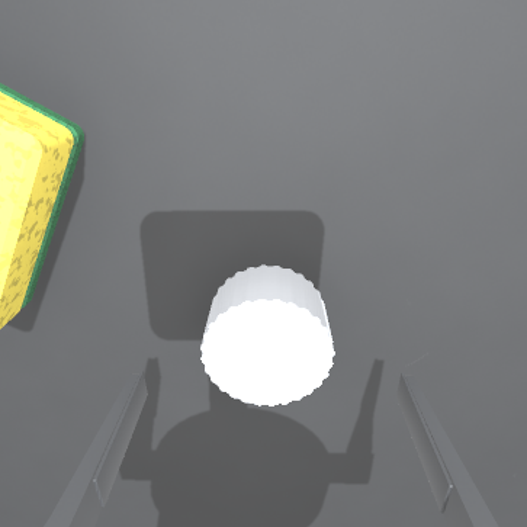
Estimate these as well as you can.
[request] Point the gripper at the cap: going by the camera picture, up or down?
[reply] up
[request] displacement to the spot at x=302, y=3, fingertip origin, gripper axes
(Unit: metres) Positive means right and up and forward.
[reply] +0.007, +0.105, +0.023
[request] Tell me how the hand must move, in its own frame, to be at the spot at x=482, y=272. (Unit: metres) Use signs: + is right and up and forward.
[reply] +0.070, +0.030, +0.022
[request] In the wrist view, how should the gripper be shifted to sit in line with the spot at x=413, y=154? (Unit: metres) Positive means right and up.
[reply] +0.041, +0.068
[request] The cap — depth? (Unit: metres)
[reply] 0.118
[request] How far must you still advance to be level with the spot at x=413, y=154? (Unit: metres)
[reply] 0.022
